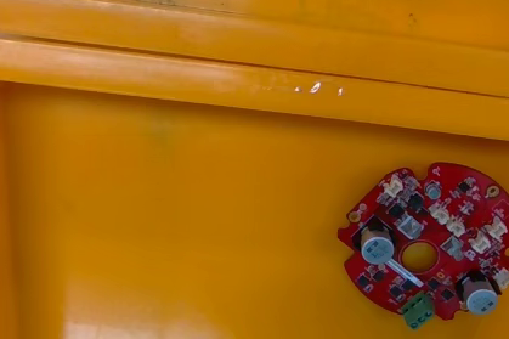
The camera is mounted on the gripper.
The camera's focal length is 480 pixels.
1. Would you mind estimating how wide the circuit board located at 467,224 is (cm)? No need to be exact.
Roughly 8 centimeters.
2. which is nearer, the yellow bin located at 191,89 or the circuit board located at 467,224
The yellow bin.
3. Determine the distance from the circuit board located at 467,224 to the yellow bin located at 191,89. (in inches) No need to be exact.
Roughly 6 inches.
